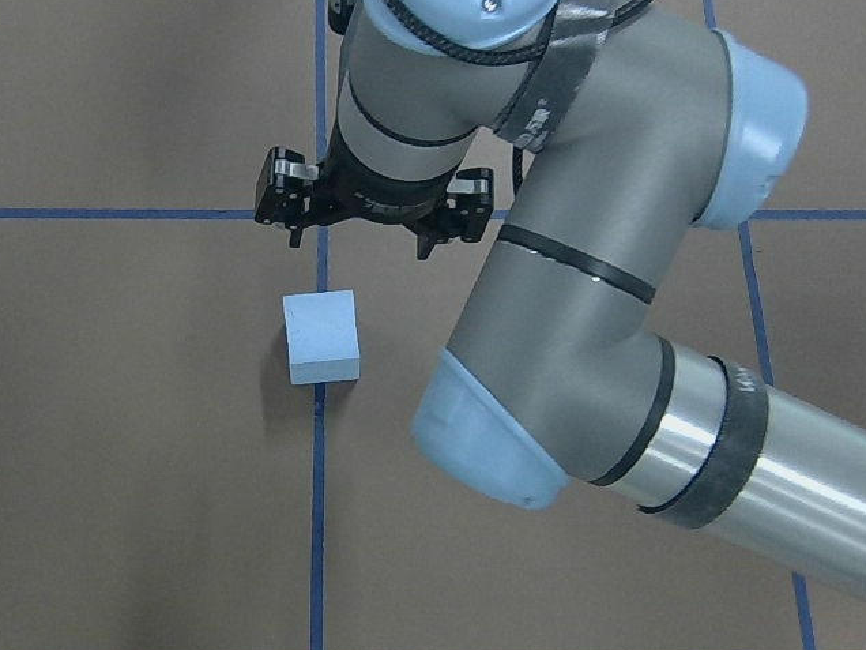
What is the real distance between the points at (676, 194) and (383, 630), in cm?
48.7
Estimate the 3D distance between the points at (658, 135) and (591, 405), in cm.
11.5
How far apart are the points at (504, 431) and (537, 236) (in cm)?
8.4
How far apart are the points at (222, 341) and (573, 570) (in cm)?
35.9
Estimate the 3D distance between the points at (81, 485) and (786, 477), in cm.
57.7
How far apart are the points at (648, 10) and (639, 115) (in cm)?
4.5
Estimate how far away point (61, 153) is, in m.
0.923
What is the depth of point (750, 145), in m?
0.391
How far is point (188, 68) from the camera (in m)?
0.953
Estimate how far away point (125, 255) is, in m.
0.885
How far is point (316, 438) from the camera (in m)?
0.824
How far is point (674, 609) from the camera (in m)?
0.777
